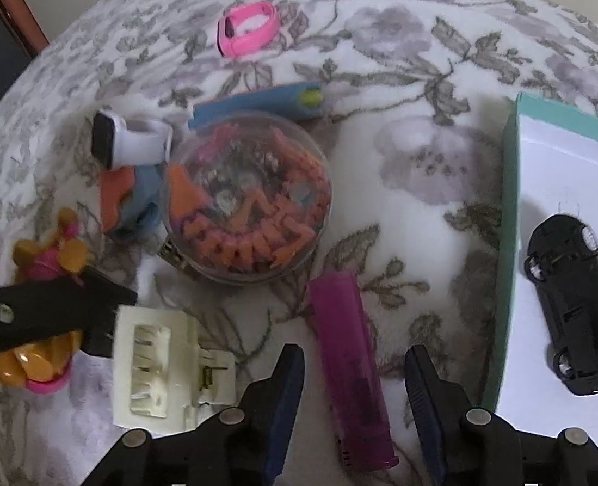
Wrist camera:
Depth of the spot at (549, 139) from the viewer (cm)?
13.8

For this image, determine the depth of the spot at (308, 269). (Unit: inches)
5.8

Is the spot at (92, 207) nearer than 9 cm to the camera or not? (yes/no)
No

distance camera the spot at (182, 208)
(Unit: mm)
121

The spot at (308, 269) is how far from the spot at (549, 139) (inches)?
5.8

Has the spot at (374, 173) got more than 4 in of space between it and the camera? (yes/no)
Yes

